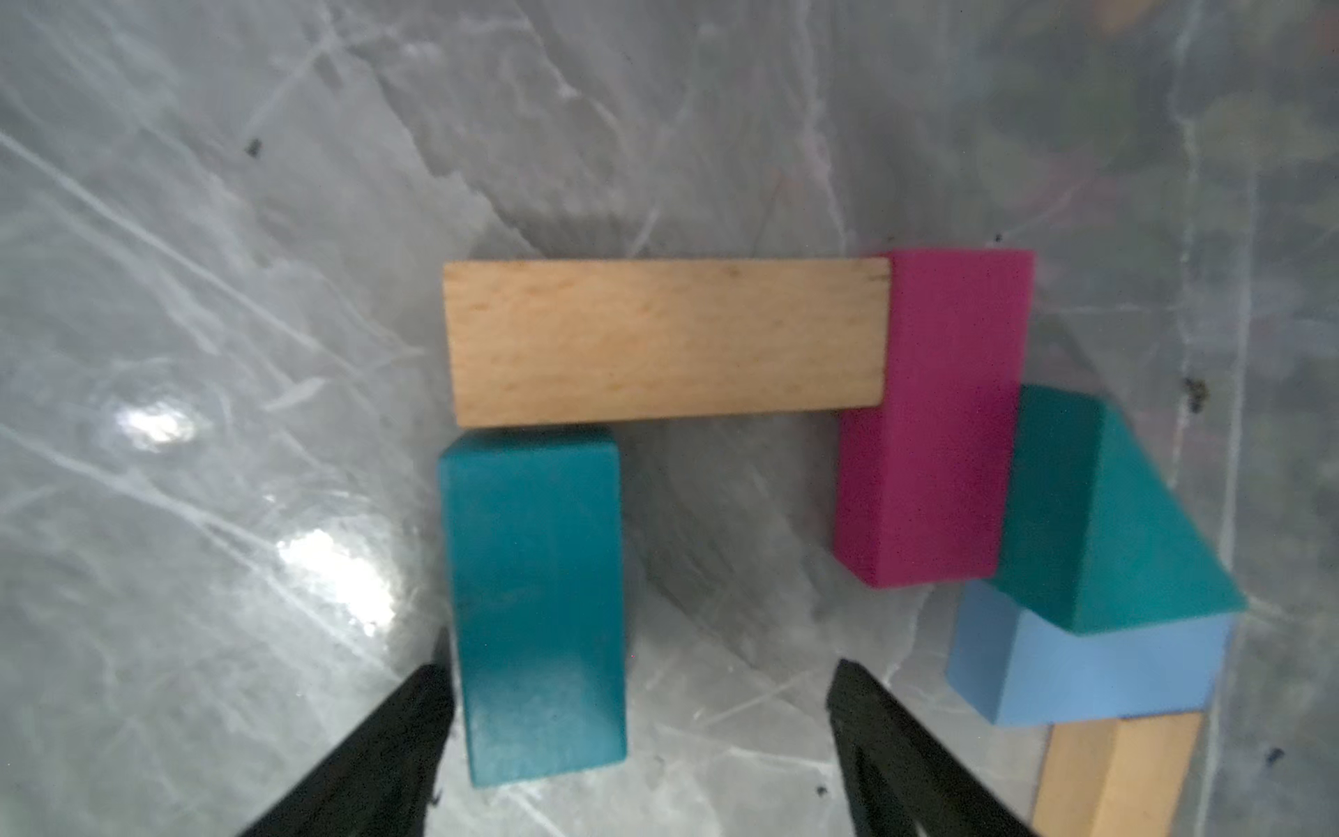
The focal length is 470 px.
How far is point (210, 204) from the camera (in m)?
0.073
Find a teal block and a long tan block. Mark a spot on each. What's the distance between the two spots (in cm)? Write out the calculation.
Teal block: pixel (535, 601), depth: about 7.7 cm
Long tan block: pixel (667, 340), depth: about 7.4 cm
Gap across the image: about 4.5 cm
Depth gap = 7.7 - 7.4 = 0.3 cm
Total distance = sqrt(gap across the image^2 + depth gap^2) = sqrt(4.5^2 + 0.3^2) = 4.5 cm
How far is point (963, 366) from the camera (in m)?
0.081
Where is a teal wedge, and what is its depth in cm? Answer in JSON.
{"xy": [1110, 507], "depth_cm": 7.6}
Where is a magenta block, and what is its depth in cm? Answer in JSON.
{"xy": [936, 364], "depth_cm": 8.1}
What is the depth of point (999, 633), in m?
0.101
